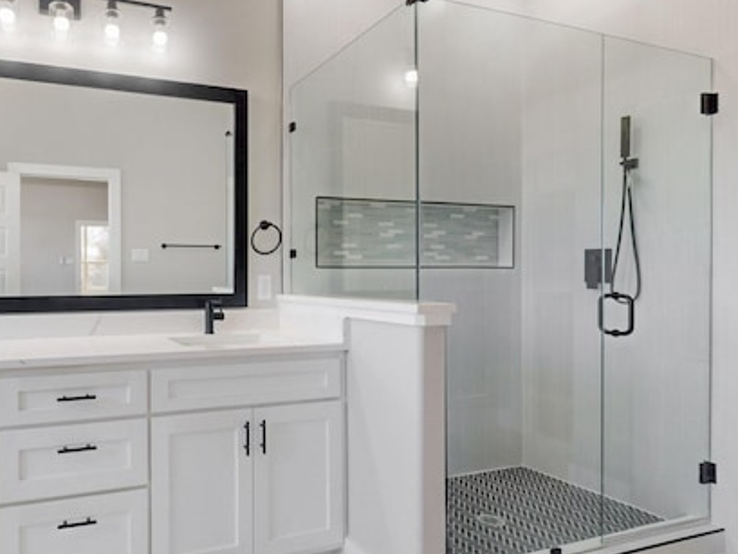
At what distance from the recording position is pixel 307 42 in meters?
2.89

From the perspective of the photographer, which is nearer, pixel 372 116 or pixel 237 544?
pixel 237 544

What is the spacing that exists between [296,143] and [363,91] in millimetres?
454

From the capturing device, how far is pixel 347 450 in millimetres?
2293

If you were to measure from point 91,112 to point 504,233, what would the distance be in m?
2.11

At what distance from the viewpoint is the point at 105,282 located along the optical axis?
2.39 meters

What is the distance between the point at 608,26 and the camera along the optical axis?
3153 millimetres

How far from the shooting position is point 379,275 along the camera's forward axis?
230 cm

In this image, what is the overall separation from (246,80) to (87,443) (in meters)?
1.75

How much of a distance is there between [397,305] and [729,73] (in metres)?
1.75

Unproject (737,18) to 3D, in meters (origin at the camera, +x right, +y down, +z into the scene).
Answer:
(1.46, -1.04, 2.57)

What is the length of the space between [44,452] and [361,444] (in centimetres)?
110

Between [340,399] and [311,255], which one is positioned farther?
[311,255]

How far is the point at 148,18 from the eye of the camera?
249 cm

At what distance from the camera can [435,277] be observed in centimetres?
278

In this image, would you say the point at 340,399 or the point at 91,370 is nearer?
the point at 91,370

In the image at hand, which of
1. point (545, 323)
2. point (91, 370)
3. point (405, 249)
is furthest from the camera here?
point (545, 323)

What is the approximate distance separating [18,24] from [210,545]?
7.10 ft

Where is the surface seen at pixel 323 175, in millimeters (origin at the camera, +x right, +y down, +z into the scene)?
(-216, -467, 2717)

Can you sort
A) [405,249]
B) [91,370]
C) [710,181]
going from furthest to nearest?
[710,181] > [405,249] > [91,370]

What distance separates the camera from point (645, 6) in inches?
117

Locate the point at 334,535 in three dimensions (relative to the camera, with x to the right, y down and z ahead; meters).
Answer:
(-0.14, 0.98, 2.26)

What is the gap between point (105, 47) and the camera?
7.88 feet
